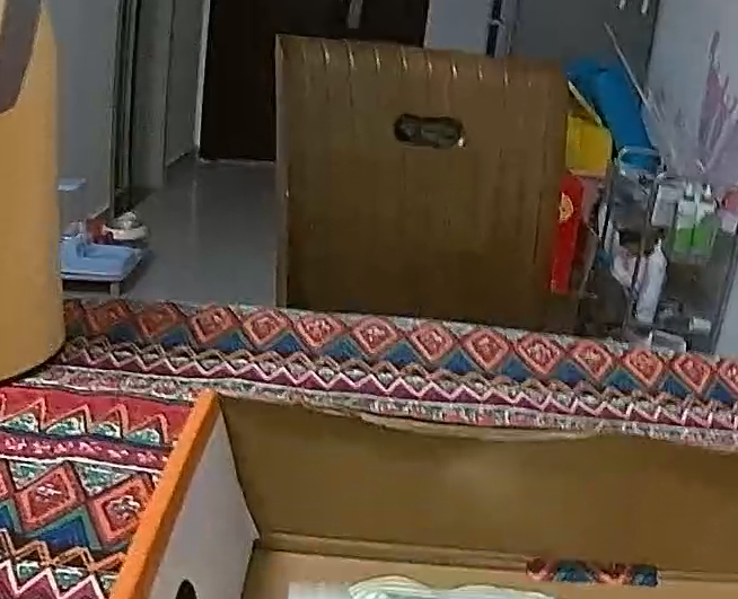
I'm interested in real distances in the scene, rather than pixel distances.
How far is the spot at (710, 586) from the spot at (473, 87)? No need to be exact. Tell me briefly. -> I'd say 85 cm.
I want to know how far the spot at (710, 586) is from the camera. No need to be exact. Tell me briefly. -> Looks like 33 cm.
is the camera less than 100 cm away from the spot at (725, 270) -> No.
